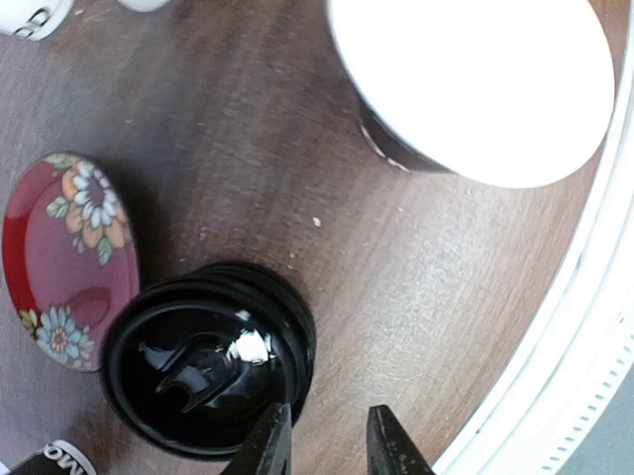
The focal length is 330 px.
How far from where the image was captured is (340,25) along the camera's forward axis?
7.2 cm

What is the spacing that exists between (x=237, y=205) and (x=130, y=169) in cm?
8.1

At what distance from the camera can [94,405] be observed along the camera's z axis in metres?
0.22

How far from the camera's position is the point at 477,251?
18.5 cm

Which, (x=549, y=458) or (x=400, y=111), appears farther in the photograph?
(x=549, y=458)

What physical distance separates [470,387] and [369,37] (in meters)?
0.21

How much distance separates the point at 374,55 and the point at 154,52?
0.19 meters

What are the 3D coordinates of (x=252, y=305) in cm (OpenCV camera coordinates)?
(-3.1, 2.4, 13.5)

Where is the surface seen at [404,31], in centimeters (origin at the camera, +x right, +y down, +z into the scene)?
(2.0, -5.5, 7.1)

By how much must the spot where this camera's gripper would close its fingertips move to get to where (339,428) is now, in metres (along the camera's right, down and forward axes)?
(0.008, 0.071, 0.112)

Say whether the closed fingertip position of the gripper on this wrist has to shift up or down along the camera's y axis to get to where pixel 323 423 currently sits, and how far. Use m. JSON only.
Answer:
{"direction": "down", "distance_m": 0.066}

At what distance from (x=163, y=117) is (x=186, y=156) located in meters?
0.03

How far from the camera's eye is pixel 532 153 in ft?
0.24

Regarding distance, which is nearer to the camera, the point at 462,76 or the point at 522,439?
the point at 462,76

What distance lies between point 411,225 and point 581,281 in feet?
0.44

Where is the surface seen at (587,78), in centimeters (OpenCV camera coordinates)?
(7.7, -5.0, 6.9)

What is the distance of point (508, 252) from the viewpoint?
18.4 centimetres

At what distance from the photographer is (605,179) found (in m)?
0.17

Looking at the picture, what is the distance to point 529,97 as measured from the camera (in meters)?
0.07

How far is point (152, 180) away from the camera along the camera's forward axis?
19.0cm

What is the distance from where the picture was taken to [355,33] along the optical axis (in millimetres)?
72

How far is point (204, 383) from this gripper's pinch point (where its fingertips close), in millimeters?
75

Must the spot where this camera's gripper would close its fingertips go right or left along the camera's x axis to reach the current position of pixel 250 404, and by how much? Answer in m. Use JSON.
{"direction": "left", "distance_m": 0.037}

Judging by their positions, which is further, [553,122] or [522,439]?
[522,439]

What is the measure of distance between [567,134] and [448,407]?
0.624 ft
